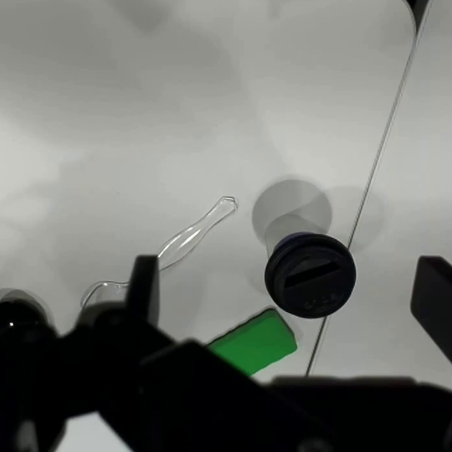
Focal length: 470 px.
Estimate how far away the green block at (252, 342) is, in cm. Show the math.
True size ≈ 5.7 cm
Endpoints: (241, 324), (266, 366)
Apparent size = sqrt((266 - 241)^2 + (366 - 324)^2) = 49 px
Depth = focal length * true size / apparent size = 470 * 5.7 / 49 = 54.7 cm
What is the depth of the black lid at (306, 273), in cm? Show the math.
True size ≈ 7.6 cm
Endpoints: (269, 260), (352, 290)
Apparent size = sqrt((352 - 269)^2 + (290 - 260)^2) = 88 px
Depth = focal length * true size / apparent size = 470 * 7.6 / 88 = 40.6 cm
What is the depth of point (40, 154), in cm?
46.3
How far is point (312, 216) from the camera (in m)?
0.498
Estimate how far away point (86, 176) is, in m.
0.474
